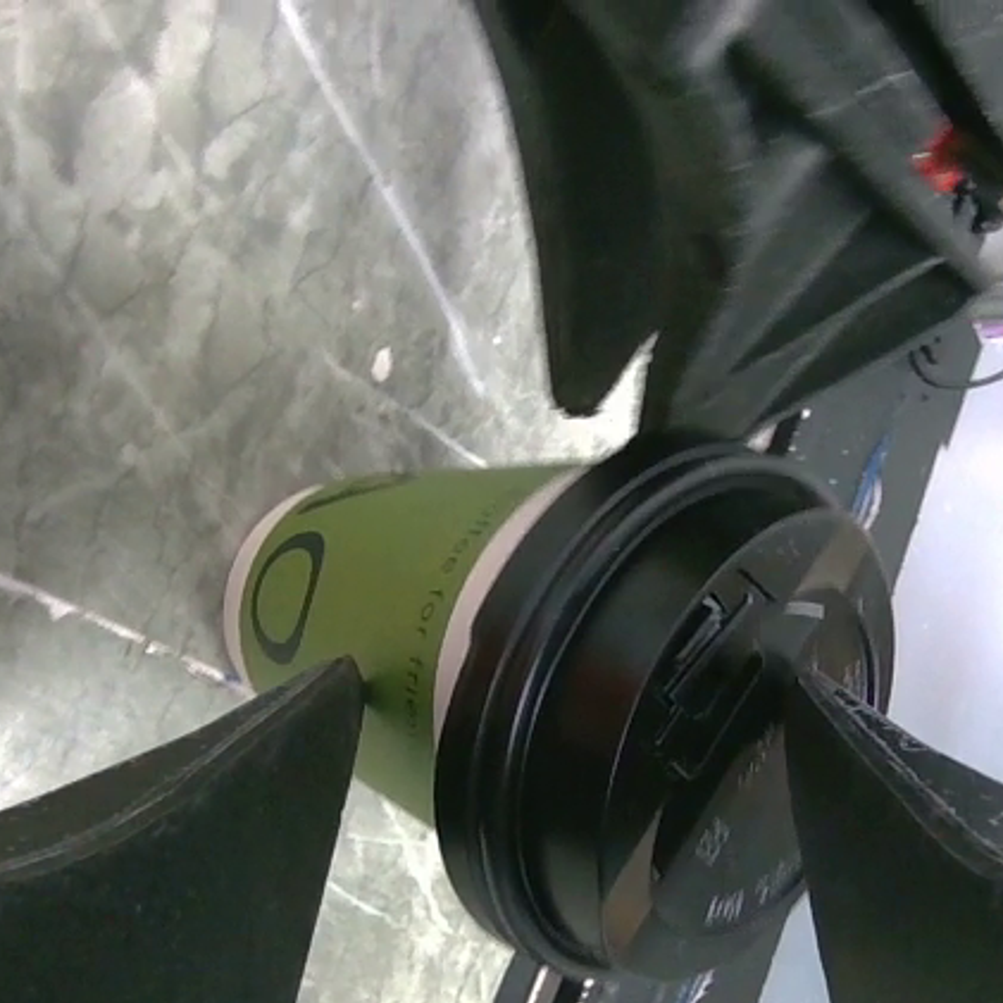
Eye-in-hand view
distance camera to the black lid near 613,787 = 12 cm
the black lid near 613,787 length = 8 cm
